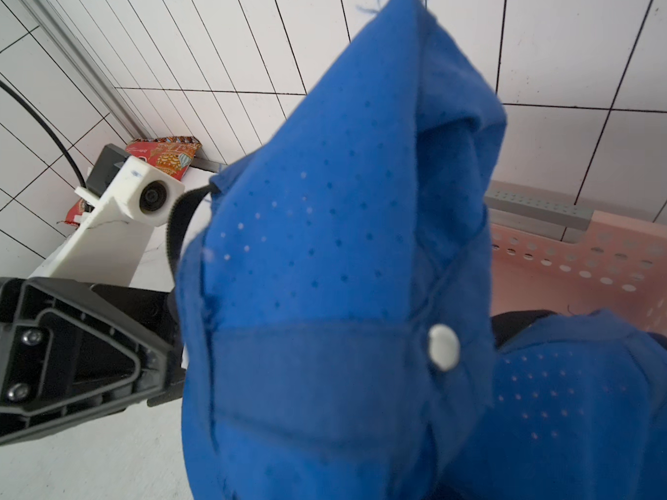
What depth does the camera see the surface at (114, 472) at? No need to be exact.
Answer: 35 centimeters.
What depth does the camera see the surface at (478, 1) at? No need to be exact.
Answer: 24 centimeters.
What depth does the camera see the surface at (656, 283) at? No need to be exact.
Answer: 26 centimeters.
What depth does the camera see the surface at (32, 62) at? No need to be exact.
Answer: 56 centimeters.
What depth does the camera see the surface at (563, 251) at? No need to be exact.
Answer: 29 centimeters.
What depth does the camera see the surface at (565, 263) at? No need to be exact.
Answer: 30 centimeters.
